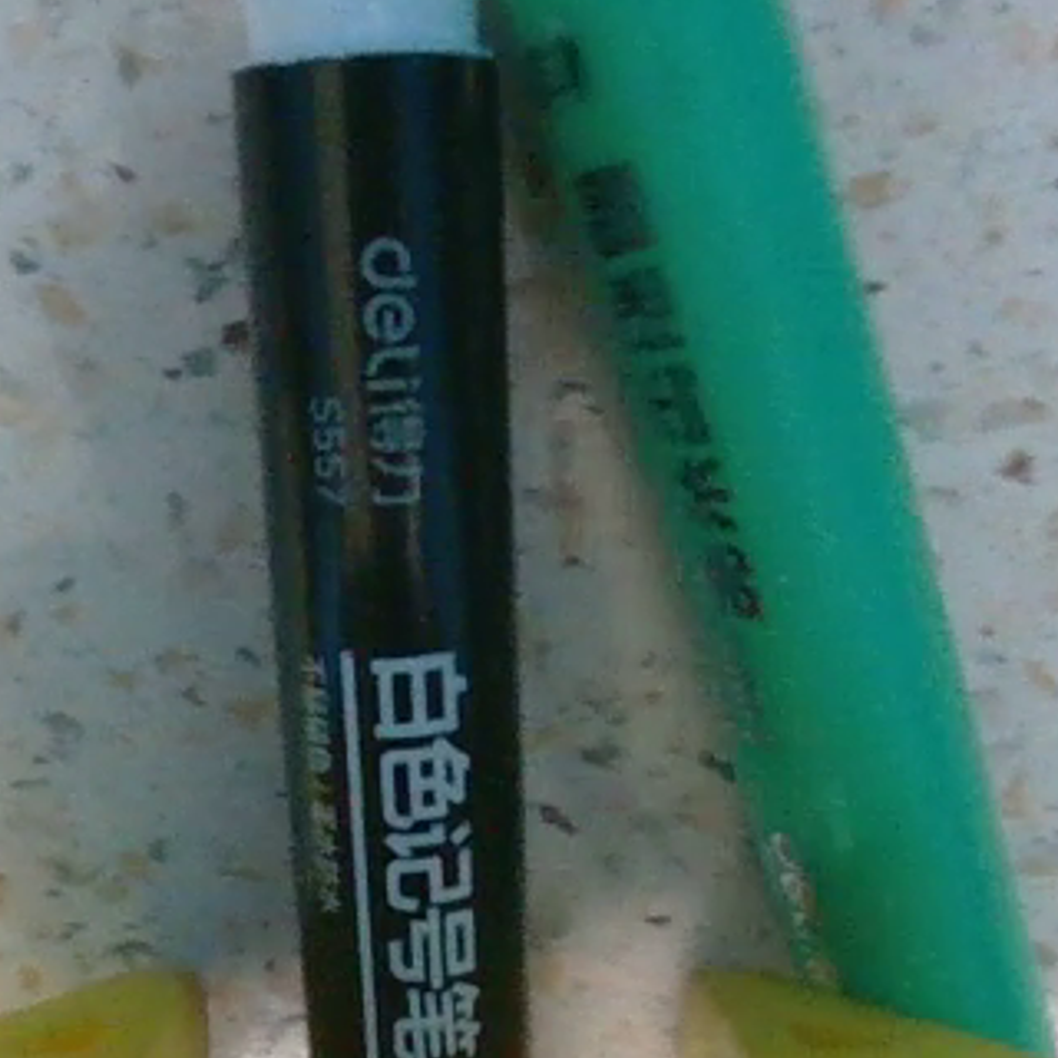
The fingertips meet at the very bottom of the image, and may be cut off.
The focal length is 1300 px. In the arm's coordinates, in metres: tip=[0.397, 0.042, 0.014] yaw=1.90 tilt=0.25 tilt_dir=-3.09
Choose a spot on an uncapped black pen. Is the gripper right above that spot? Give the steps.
Uncapped black pen: at (388, 742)
Going straight down, the gripper lands at: (444, 1036)
Error right in the image ≈ -0.004 m
Error up in the image ≈ 0.028 m
Image right, in the arm's axes = (cos(yaw), sin(yaw)) = (cos(1.90), sin(1.90)) = (-0.323, 0.946)
Image up, in the arm's axes = (-sin(yaw), cos(yaw)) = (-0.946, -0.323)
Move = error right × image right + error up × image up = -0.004 × (-0.323, 0.946) + 0.028 × (-0.946, -0.323) = (-0.025, -0.013) m
New position = tip + move = (0.397, 0.042) + (-0.025, -0.013) = (0.372, 0.029) m
Length of the move = √((-0.025)² + (-0.013)²) = 0.028 m
Lined up (within 0.02 m)? 0.028 ≥ 0.02, so no
